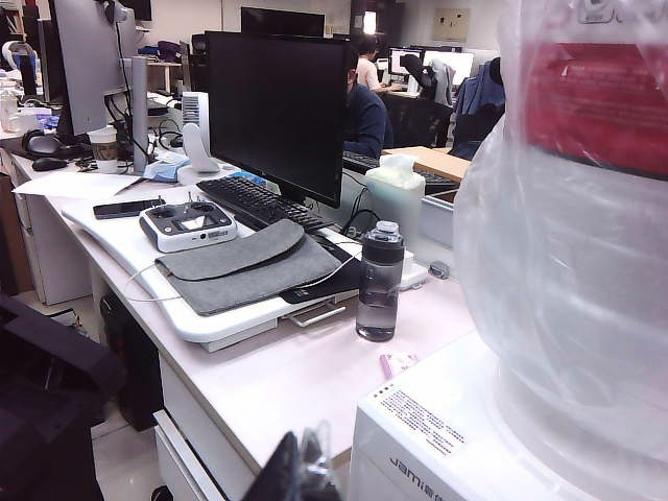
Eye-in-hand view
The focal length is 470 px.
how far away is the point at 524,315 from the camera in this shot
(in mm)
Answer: 288 mm
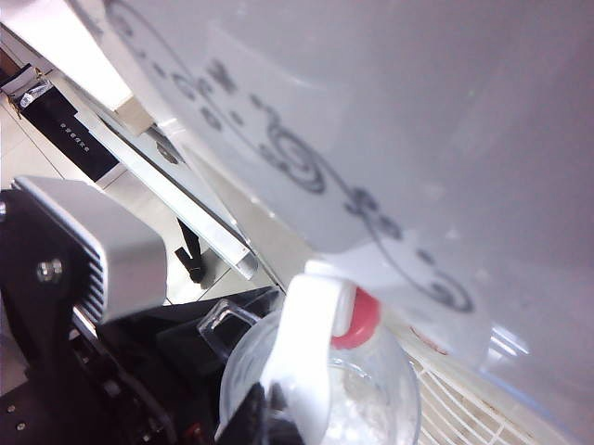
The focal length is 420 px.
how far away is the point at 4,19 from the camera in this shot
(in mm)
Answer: 402 mm
